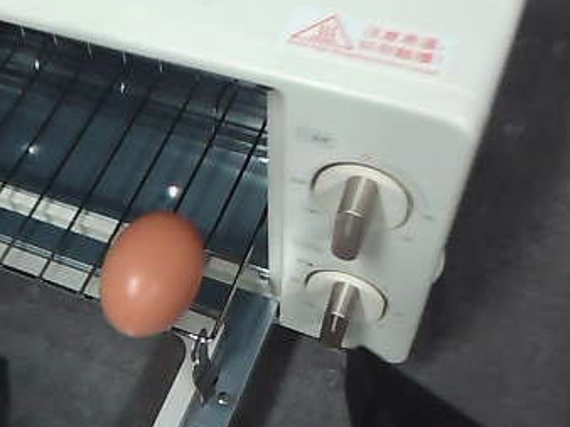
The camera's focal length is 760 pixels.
The camera sees the oven at a depth of 11 in.
Comparing the egg with the warning sticker, the object at greater depth is the egg.
Measured point to point, the egg seen at (152, 269) and the oven seen at (44, 17) are 4 in apart.
